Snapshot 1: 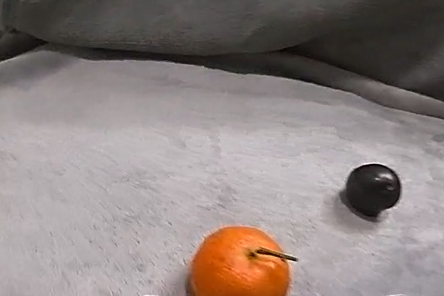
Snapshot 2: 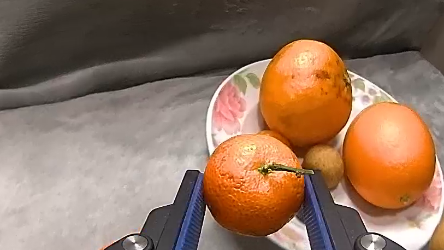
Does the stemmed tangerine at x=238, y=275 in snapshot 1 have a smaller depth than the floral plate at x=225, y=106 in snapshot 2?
yep
